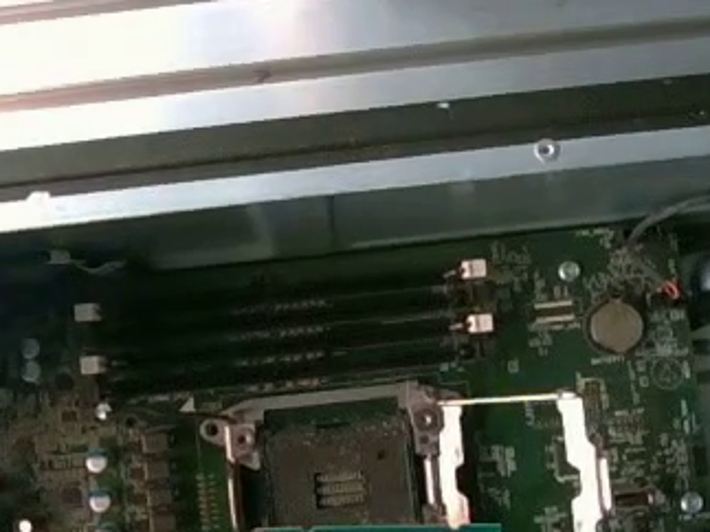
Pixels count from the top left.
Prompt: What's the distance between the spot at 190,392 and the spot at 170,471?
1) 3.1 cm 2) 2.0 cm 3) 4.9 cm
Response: 1

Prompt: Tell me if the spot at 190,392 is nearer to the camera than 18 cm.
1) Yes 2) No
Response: 2

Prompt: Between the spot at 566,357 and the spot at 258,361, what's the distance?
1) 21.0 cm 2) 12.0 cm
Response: 2

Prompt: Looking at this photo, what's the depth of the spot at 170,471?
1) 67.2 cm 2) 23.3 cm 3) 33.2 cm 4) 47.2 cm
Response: 3

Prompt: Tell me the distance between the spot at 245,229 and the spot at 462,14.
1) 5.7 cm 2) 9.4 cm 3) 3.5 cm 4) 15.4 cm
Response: 4

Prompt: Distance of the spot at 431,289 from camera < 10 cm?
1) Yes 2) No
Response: 2

